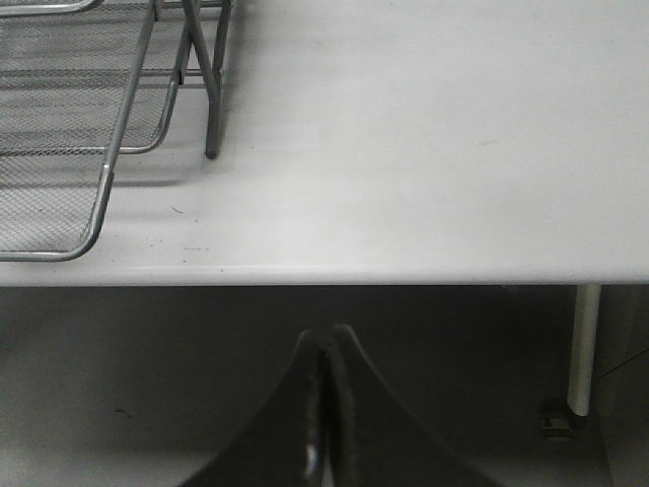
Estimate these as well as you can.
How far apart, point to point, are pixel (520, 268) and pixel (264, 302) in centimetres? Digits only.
60.0
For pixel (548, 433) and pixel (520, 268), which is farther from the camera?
pixel (548, 433)
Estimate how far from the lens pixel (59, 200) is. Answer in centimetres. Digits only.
43.8
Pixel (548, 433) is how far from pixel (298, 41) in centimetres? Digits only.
79.6
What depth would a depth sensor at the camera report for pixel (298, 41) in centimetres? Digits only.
52.2
